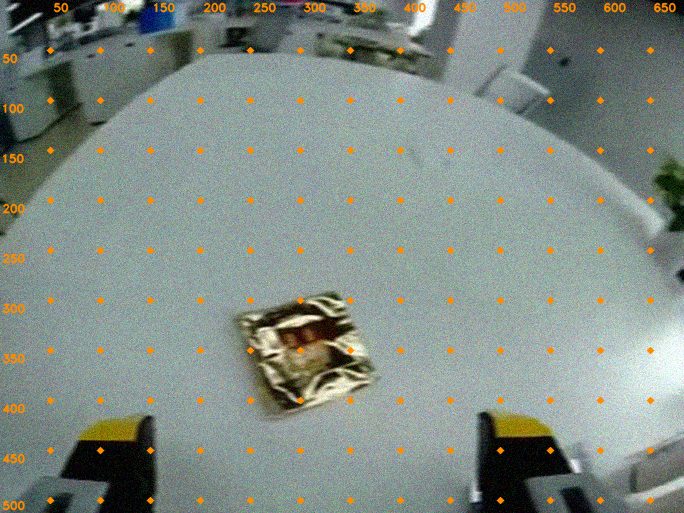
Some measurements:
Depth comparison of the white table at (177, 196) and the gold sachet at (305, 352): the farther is the white table.
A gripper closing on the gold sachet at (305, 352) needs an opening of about 0.060 m.
